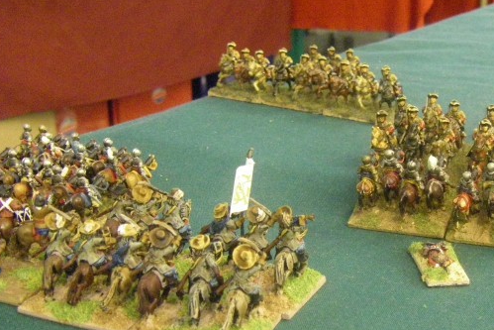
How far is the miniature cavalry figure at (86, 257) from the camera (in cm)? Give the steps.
Edges: (96, 220), (74, 306)
Real size ≈ 2.9 cm
Apparent size = √((96 − 74)² + (306 − 220)²) = 89 px
Focal length ≈ 830 px
Distance = focal length × real size / apparent size = 830 × 2.9 / 89 = 27.0 cm
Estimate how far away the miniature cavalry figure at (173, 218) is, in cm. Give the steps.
Edges: (175, 188), (180, 251)
Real size ≈ 2.3 cm
Apparent size = √((180 − 175)² + (251 − 188)²) = 63 px
Distance = focal length × real size / apparent size = 830 × 2.3 / 63 = 30.3 cm
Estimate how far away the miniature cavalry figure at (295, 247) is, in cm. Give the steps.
Edges: (287, 214), (277, 291)
Real size ≈ 2.7 cm
Apparent size = √((287 − 277)² + (291 − 214)²) = 78 px
Distance = focal length × real size / apparent size = 830 × 2.7 / 78 = 28.7 cm
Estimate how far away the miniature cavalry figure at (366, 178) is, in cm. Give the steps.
Edges: (364, 156), (370, 207)
Real size ≈ 2.1 cm
Apparent size = √((370 − 364)² + (207 − 156)²) = 51 px
Distance = focal length × real size / apparent size = 830 × 2.1 / 51 = 34.2 cm
